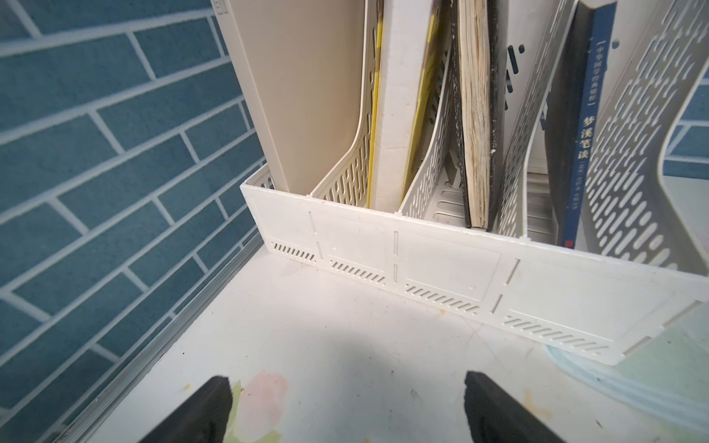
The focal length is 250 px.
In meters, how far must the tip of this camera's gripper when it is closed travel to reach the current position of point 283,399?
0.123

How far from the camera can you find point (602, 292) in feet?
0.481

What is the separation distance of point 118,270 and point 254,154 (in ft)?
0.692

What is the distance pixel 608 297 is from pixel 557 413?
0.259 feet

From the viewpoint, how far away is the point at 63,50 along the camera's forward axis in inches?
7.41

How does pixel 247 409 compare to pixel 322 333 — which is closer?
pixel 247 409

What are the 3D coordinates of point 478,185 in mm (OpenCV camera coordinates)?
(131, -48, 245)

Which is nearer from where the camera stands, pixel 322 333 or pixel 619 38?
pixel 322 333

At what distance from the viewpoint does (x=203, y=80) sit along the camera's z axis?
0.929 feet

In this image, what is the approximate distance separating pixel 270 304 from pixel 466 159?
0.766 ft

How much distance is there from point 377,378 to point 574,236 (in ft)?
0.630

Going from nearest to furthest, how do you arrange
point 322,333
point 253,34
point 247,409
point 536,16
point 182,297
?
1. point 253,34
2. point 247,409
3. point 322,333
4. point 536,16
5. point 182,297

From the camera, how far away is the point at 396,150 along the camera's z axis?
21.5cm

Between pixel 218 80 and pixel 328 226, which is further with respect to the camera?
pixel 218 80

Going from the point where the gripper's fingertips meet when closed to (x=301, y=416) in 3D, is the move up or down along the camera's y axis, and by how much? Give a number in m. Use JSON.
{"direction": "down", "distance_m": 0.071}

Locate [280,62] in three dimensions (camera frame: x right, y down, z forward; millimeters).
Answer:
(-50, -122, 185)

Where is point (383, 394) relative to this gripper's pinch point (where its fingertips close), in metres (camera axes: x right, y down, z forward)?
(0.027, 0.058, 0.087)

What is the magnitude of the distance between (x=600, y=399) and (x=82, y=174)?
0.431 metres

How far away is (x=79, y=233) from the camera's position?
0.728 feet

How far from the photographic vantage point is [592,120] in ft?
0.517

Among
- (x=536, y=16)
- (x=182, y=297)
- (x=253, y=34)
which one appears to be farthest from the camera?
(x=182, y=297)

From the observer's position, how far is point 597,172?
0.843 ft

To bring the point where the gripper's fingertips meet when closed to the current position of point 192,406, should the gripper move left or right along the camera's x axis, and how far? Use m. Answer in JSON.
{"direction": "left", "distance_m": 0.046}

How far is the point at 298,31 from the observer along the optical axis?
19.0 centimetres

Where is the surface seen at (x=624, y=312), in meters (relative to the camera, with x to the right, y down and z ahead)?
(0.168, 0.042, 0.149)

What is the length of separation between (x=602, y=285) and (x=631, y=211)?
9.6 centimetres

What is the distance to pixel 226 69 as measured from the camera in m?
0.304
